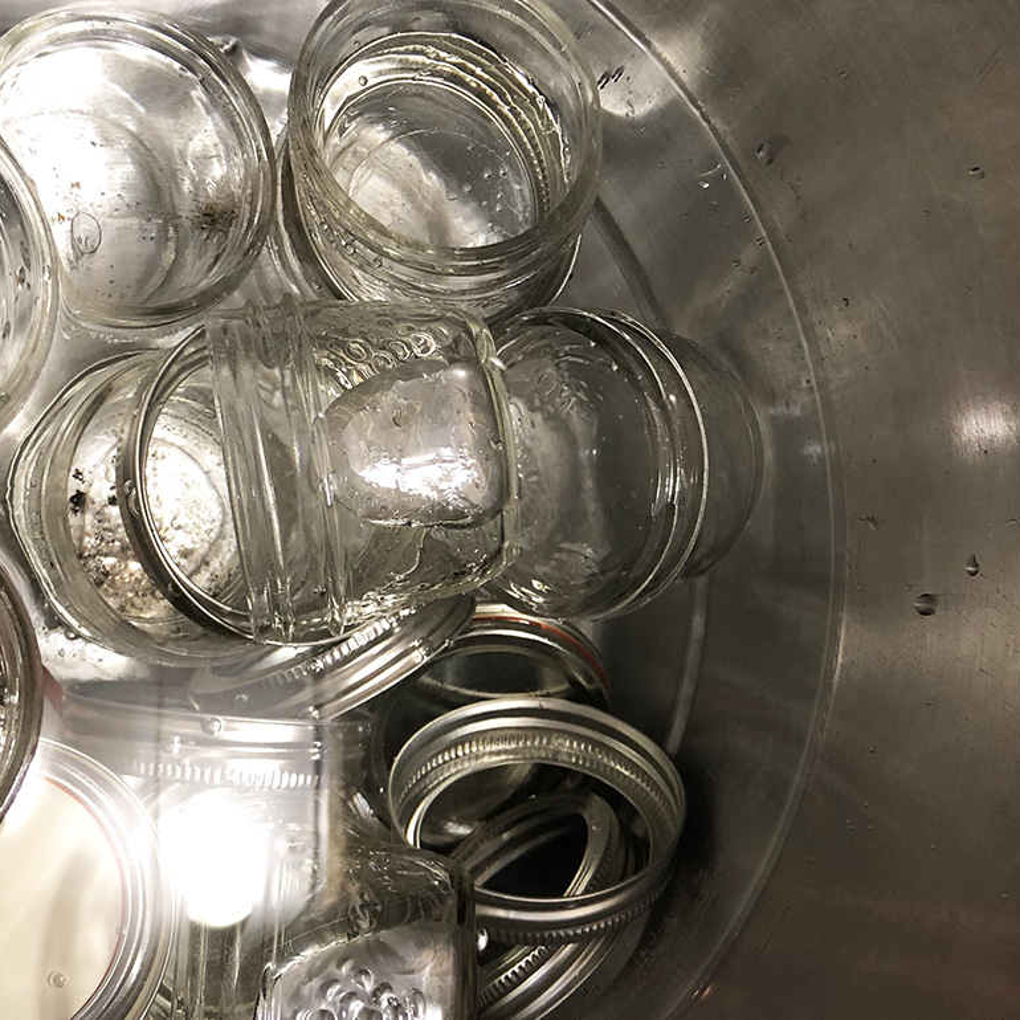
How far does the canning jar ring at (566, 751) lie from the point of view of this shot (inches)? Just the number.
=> 12.6
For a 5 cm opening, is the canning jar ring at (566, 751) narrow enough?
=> No
